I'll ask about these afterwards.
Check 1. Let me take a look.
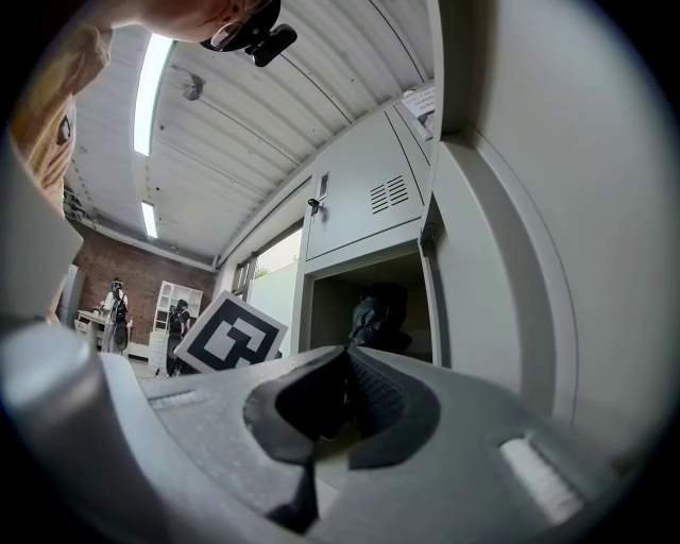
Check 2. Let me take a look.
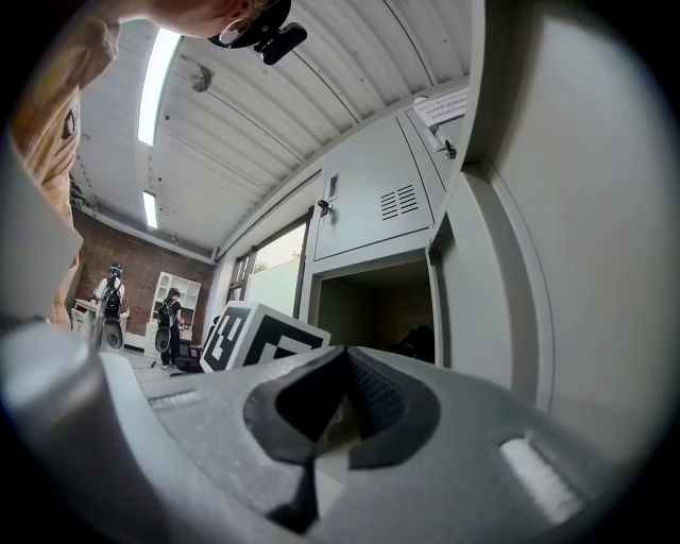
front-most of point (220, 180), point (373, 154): point (373, 154)
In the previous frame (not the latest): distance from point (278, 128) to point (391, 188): 66.9 inches
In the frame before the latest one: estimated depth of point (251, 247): 110.0 inches
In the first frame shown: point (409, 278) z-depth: 17.9 inches
